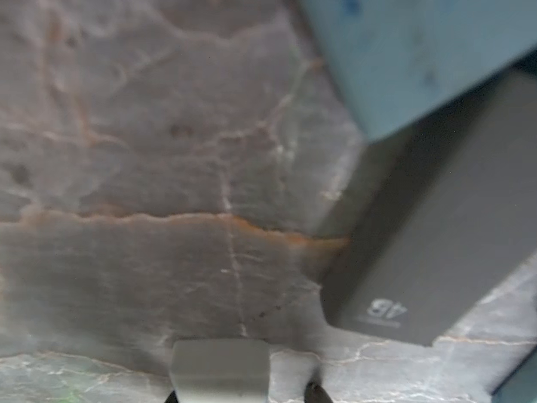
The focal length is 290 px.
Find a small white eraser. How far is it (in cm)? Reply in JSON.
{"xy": [219, 371], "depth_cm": 7.2}
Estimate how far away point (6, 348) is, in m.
0.080
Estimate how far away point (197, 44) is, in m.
0.037
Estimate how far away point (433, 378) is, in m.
0.088
